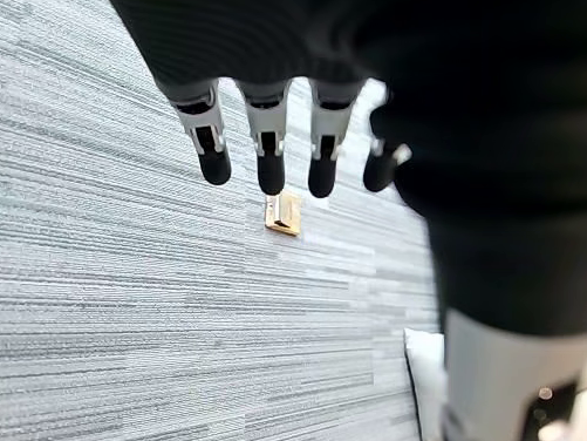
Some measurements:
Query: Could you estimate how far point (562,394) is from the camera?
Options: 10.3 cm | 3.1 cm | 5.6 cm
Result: 5.6 cm
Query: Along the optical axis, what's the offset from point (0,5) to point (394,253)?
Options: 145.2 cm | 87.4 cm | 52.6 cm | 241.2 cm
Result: 52.6 cm
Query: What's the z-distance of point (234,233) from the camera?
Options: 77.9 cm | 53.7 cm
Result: 77.9 cm
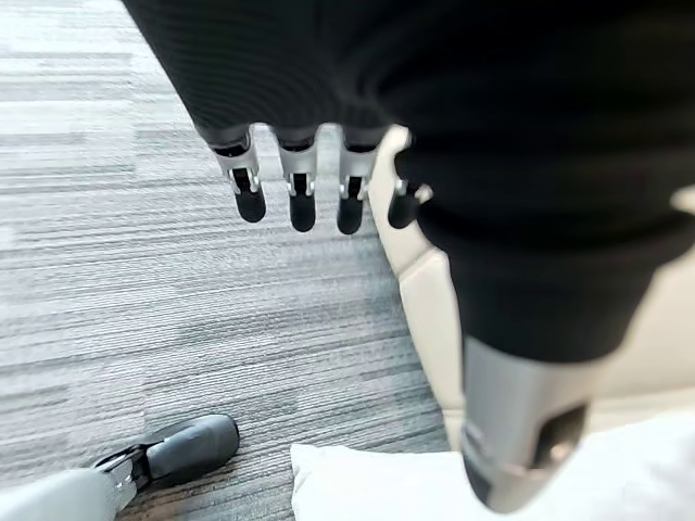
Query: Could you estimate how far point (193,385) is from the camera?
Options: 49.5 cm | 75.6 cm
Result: 49.5 cm
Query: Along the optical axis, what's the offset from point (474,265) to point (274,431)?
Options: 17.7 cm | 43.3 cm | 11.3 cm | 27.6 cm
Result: 43.3 cm
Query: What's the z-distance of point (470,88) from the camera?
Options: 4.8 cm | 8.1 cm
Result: 4.8 cm
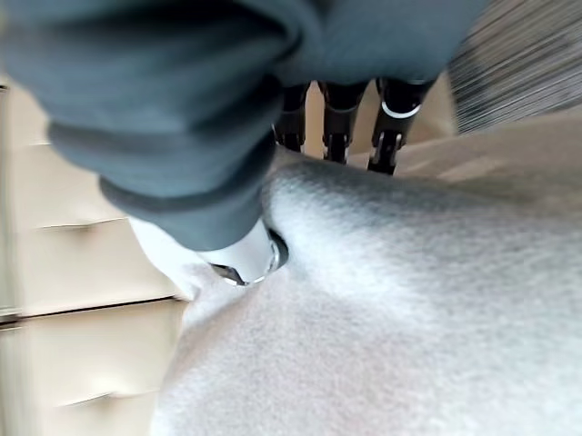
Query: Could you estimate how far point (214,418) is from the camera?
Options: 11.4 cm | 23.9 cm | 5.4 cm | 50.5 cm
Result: 11.4 cm
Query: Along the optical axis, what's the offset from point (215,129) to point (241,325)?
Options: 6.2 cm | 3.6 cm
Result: 6.2 cm
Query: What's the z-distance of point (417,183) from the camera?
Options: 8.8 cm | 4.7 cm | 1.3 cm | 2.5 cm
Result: 8.8 cm
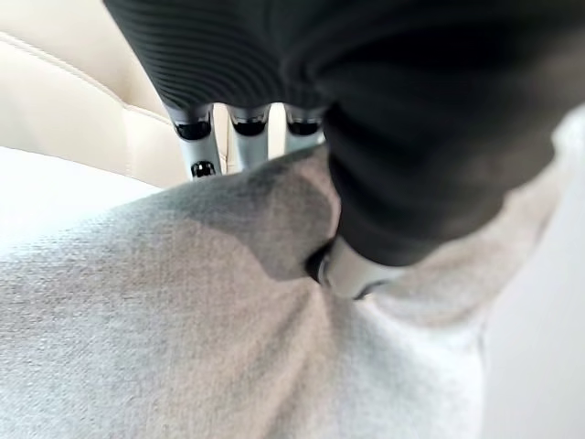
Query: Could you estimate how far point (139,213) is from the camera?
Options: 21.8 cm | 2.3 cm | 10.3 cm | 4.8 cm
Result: 10.3 cm
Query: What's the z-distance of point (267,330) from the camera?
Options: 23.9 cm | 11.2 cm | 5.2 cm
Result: 11.2 cm
